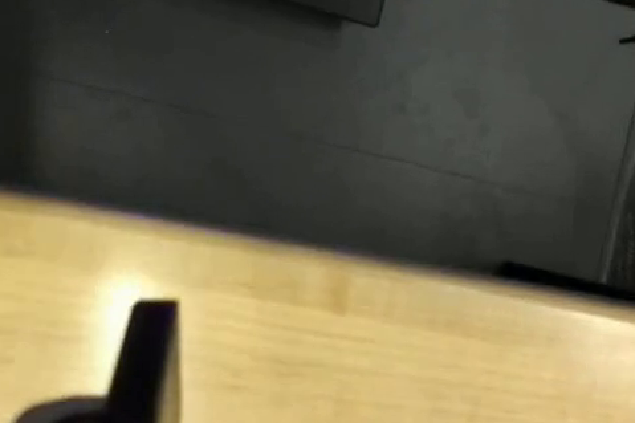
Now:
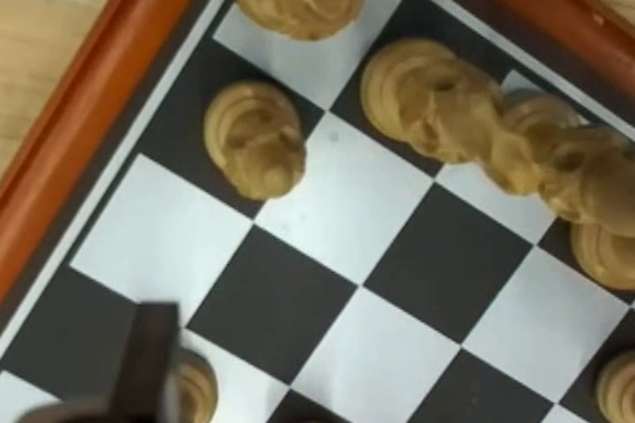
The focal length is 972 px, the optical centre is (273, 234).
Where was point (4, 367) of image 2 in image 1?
out of view
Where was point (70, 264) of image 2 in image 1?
out of view
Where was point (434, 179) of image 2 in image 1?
out of view
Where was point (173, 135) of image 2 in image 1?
out of view
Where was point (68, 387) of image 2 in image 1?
out of view
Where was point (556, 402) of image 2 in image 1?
out of view
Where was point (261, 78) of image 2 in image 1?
out of view
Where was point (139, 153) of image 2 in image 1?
out of view
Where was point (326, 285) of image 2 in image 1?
out of view
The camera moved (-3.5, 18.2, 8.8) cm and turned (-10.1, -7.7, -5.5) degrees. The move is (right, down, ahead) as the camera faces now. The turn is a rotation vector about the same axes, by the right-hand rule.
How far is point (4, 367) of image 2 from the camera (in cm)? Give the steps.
In image 1: out of view, so can't triangulate
Depth ≈ 29.6 cm
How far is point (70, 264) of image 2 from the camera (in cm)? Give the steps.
In image 1: out of view, so can't triangulate
Depth ≈ 28.9 cm
